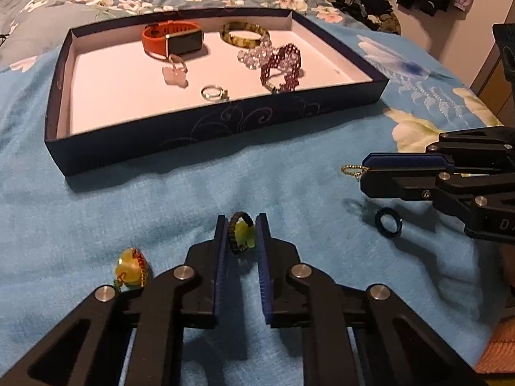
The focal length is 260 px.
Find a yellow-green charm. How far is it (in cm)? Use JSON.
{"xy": [242, 236], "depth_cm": 12.2}
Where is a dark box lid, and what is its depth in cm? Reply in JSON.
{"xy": [221, 132], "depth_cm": 17.5}
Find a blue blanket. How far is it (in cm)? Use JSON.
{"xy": [27, 187], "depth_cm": 12.4}
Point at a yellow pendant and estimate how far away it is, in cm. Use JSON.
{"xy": [129, 270], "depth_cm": 10.2}
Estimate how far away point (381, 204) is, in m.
0.161
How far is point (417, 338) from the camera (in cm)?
4.3
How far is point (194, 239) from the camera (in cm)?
12.8
